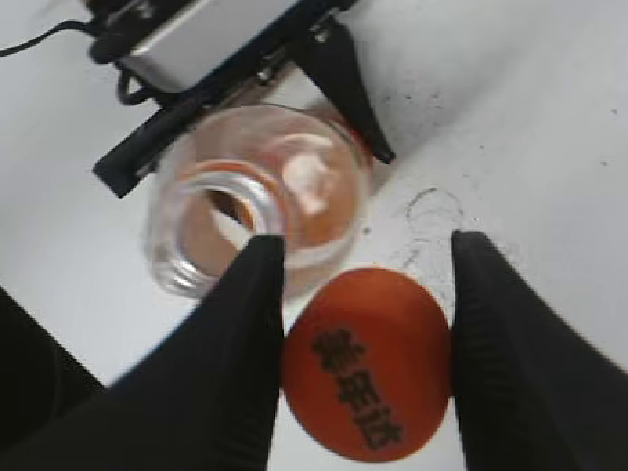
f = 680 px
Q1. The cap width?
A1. 1 inch.

